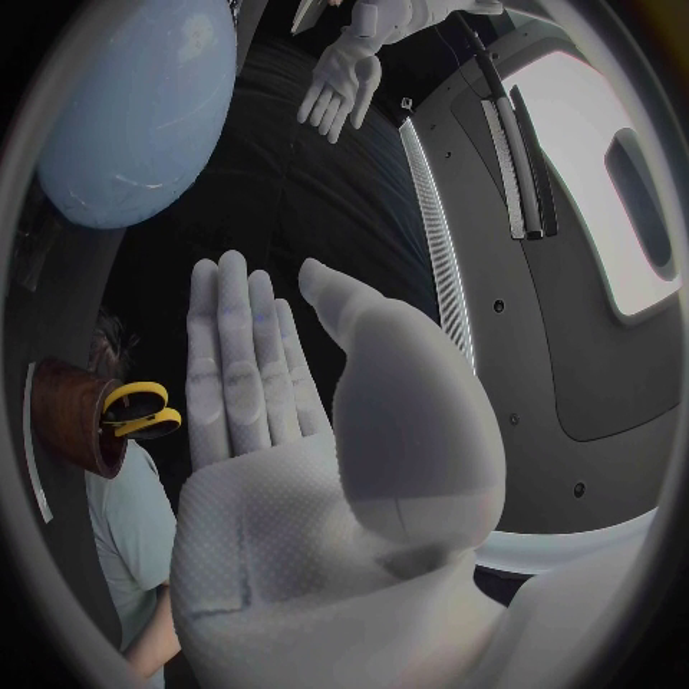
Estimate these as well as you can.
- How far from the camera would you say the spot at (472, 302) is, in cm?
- ~121.4 centimetres
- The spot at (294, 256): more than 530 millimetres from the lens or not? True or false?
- True
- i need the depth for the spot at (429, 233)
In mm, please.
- ~1593 millimetres
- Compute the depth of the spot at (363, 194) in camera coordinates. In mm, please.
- ~1157 millimetres
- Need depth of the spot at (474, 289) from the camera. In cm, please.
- ~121.4 centimetres
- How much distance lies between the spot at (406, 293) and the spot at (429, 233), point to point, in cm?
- ~82.8 centimetres
